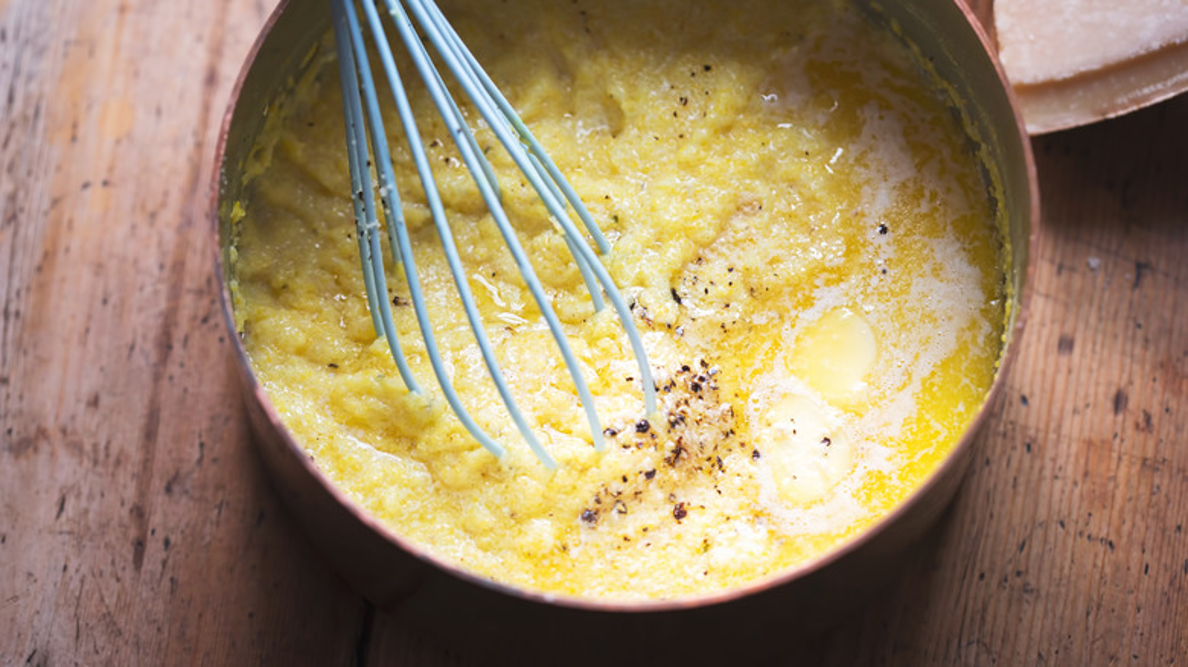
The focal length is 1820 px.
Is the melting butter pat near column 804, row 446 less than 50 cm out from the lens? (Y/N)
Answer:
Y.
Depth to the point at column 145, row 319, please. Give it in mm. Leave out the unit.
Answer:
448
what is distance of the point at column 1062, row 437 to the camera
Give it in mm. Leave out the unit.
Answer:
441
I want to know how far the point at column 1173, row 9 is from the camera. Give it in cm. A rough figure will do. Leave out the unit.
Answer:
44
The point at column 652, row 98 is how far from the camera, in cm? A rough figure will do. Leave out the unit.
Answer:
46
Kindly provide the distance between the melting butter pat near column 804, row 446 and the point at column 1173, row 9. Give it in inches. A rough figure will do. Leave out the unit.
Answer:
6
